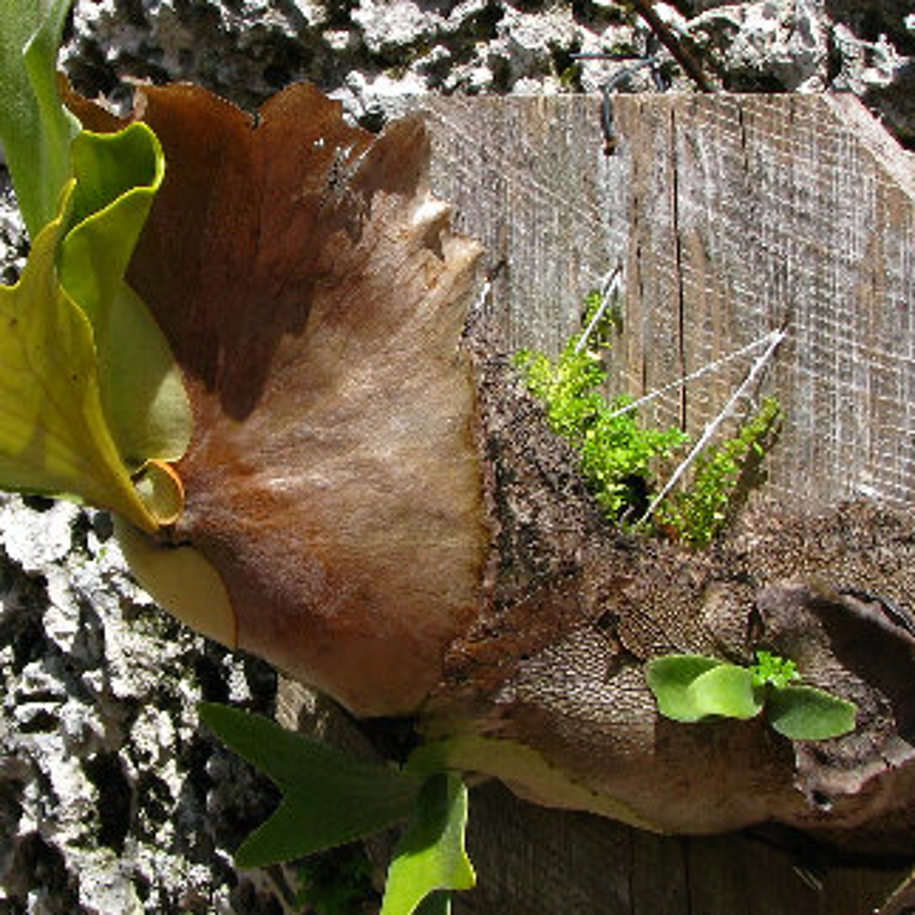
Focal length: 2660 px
the green moss clump near (638, 443) est. width: 5.8cm
the brown shield frond near (310, 383) measured length: 17.5cm
the brown shield frond near (310, 383) distance from lens: 72.1cm
